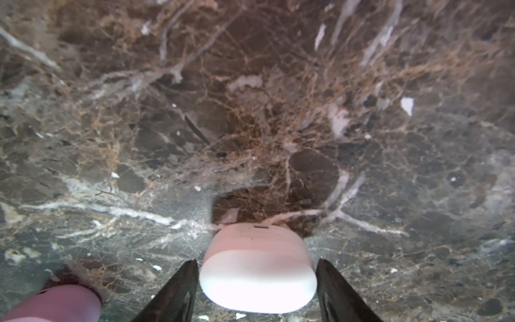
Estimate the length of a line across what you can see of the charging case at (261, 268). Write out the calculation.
Real size ~ 5.4 cm
Endpoints: (203, 263), (315, 274)
Size in pixels = sqrt((315 - 203)**2 + (274 - 263)**2) = 113 px
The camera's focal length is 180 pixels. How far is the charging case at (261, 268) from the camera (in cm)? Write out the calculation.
Depth = focal length * real size / size in pixels = 180 * 5.4 / 113 = 8.6 cm
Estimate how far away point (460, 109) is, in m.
0.082
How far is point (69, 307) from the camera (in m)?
0.117
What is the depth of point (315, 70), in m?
0.079
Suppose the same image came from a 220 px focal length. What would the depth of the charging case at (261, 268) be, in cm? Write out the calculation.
Depth = focal length * real size / size in pixels = 220 * 5.4 / 113 = 10.5 cm
